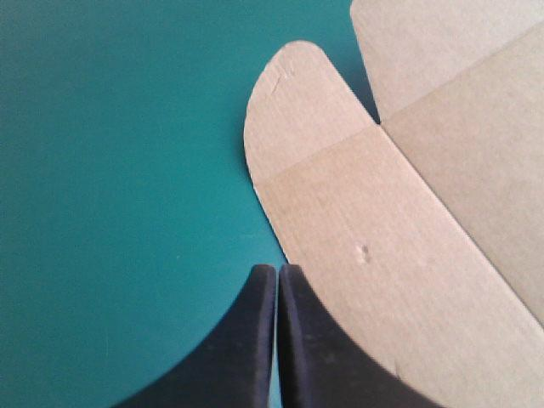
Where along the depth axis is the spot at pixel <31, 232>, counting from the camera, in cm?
That's 28.0 centimeters.
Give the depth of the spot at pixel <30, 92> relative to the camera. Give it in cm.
Its depth is about 35.2 centimeters.
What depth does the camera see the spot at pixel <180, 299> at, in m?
That's 0.250 meters.
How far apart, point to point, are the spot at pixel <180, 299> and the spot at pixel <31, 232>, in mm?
Roughly 115 millimeters in a straight line.
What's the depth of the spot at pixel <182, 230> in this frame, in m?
Maybe 0.276 meters.
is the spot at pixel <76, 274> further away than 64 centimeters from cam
No.
